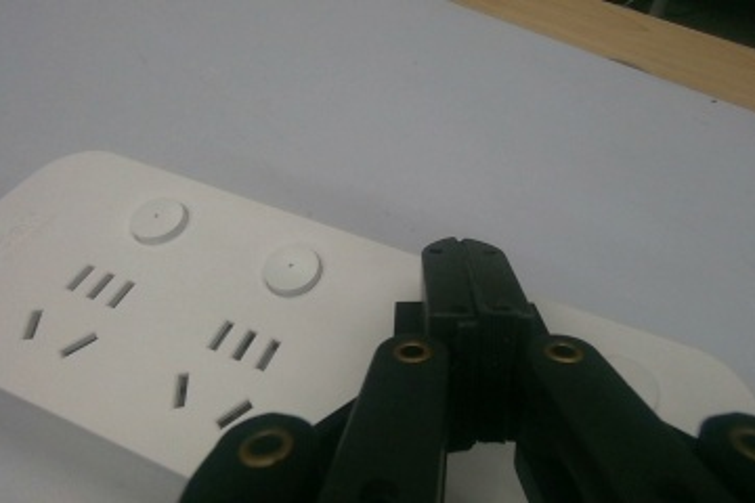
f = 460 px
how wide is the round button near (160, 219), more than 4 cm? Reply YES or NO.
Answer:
NO
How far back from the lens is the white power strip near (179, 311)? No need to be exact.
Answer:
Approximately 11 cm
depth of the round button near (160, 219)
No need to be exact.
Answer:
Approximately 12 cm
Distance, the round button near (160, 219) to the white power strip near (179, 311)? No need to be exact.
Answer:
Approximately 3 cm
